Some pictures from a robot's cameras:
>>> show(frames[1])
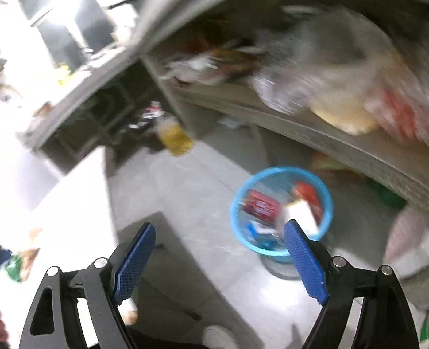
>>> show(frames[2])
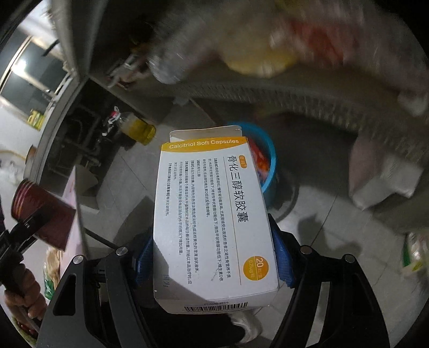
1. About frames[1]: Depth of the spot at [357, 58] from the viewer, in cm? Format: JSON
{"result_cm": 21.2}
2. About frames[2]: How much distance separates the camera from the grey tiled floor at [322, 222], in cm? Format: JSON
{"result_cm": 41.1}
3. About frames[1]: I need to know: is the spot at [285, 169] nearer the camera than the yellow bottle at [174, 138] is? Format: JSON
{"result": true}
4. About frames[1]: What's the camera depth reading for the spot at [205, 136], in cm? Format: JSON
{"result_cm": 125.9}
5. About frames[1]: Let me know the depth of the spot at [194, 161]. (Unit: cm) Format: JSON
{"result_cm": 111.9}
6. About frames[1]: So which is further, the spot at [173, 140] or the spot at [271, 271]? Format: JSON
{"result": "spot at [173, 140]"}
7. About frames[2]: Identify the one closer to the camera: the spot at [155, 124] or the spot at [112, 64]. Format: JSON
{"result": "spot at [112, 64]"}
